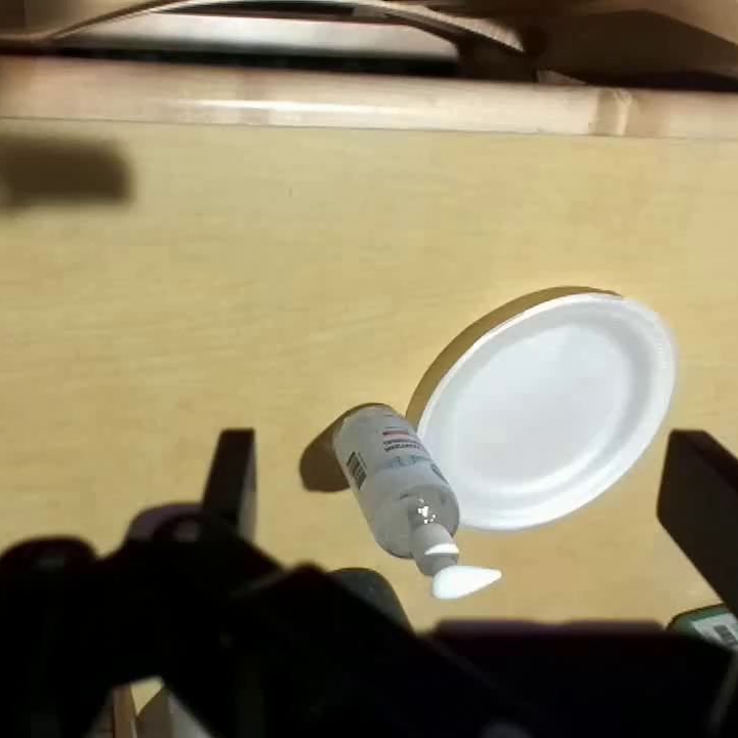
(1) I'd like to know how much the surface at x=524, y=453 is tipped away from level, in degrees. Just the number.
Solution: 3
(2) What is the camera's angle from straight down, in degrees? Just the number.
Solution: 38
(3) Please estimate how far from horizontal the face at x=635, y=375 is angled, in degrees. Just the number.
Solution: 20
